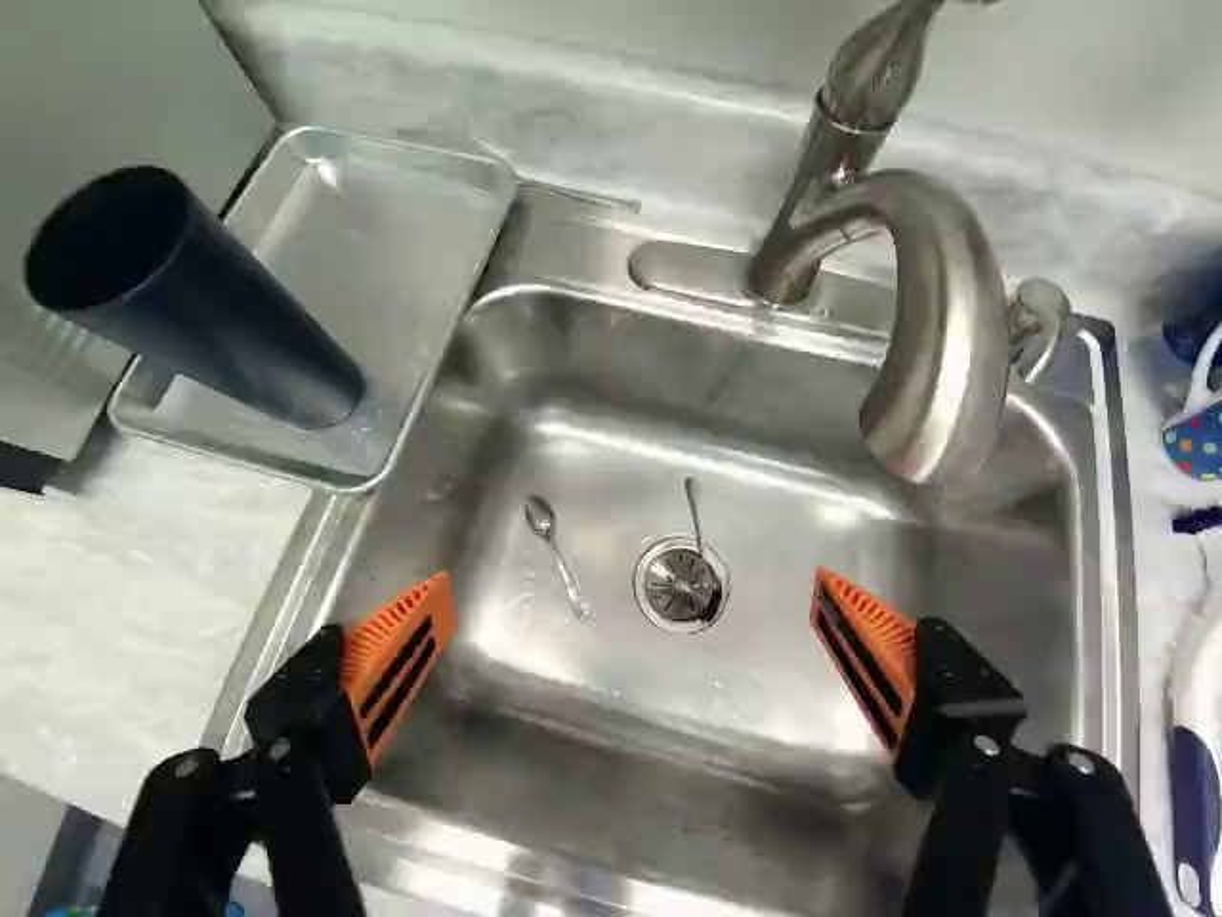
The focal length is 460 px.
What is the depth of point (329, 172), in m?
0.437
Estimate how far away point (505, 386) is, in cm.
49.7
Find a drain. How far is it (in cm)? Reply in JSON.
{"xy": [680, 583], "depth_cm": 54.7}
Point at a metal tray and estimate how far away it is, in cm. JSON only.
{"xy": [379, 230], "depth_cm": 42.2}
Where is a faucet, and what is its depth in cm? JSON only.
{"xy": [930, 411], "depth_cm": 17.4}
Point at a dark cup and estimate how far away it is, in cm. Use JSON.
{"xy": [128, 258], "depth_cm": 24.7}
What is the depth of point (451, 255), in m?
0.414
